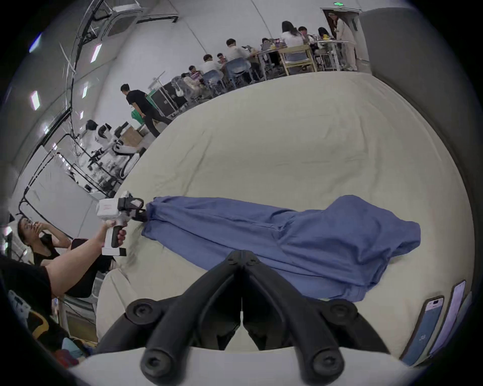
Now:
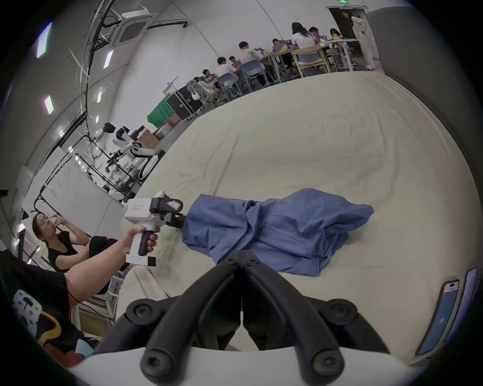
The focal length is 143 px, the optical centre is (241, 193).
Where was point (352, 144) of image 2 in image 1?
[330, 146]
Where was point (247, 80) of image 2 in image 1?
[233, 77]
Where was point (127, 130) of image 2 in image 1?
[109, 128]
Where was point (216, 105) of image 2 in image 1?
[200, 101]
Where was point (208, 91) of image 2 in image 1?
[193, 88]
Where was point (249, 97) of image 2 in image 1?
[233, 95]
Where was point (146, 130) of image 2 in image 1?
[130, 127]
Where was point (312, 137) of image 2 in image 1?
[286, 138]
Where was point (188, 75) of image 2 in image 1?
[174, 71]
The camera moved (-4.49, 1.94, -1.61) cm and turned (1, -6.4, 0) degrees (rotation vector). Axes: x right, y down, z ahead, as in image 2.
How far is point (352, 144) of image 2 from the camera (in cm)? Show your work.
Same point in image 1: (330, 146)
Lens distortion: too large to triangulate
Depth by eye ~ 29.9 cm
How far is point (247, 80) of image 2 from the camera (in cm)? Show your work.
Same point in image 1: (233, 77)
Lens distortion: too large to triangulate
Depth by eye ~ 246.8 cm
